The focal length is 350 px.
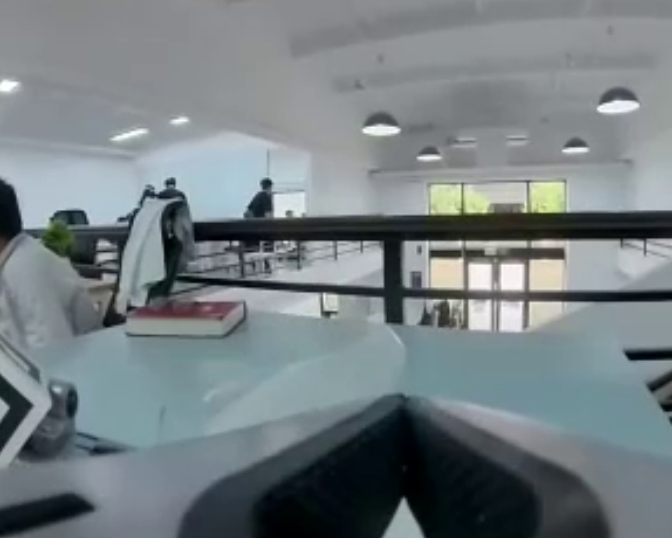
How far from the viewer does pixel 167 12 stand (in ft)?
10.929

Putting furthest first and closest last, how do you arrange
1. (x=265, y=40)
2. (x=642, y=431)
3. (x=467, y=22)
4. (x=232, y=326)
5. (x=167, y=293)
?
1. (x=265, y=40)
2. (x=467, y=22)
3. (x=167, y=293)
4. (x=232, y=326)
5. (x=642, y=431)

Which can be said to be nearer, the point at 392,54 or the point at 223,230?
the point at 223,230

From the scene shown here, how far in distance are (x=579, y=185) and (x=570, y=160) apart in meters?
0.537

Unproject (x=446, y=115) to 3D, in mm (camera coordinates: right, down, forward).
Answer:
(1990, -2878, 5982)

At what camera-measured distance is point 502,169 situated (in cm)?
608.8

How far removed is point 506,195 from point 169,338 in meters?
6.659

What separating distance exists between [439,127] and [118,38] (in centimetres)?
531.3

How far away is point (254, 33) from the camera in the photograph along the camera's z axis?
14.272 feet

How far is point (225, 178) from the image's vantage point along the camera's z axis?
249.06 inches

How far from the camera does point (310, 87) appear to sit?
5615 millimetres

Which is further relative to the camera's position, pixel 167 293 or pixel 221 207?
pixel 221 207

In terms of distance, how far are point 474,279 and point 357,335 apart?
7298mm

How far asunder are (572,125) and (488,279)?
376.0 centimetres

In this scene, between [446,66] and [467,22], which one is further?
[446,66]

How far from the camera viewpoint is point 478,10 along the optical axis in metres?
3.619

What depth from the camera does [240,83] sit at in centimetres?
453.8

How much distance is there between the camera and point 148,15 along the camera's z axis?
3183mm

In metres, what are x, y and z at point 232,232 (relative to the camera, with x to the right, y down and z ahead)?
(-0.387, -0.131, 1.336)

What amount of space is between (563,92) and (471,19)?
7.826 ft

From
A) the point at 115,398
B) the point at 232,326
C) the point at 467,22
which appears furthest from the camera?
the point at 467,22

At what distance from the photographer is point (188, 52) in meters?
3.770

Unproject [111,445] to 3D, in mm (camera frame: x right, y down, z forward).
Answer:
(-316, 244, 447)
